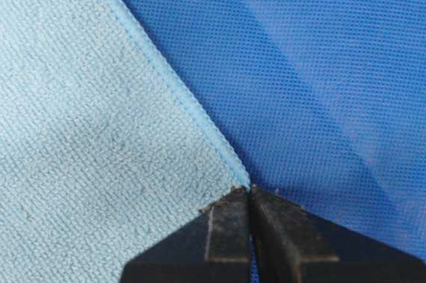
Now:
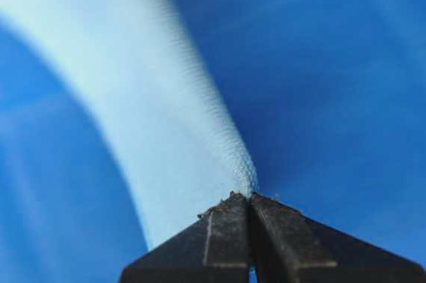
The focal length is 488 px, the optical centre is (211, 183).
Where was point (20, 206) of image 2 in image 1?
out of view
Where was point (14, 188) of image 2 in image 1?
out of view
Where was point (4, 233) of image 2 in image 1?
out of view
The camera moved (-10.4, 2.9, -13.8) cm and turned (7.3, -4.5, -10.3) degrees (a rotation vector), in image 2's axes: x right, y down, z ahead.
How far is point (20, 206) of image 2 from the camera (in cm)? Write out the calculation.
Same point in image 1: out of view, so can't triangulate
Depth ≈ 26.9 cm
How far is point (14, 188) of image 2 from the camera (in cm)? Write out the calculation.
Same point in image 1: out of view, so can't triangulate
Depth ≈ 27.1 cm
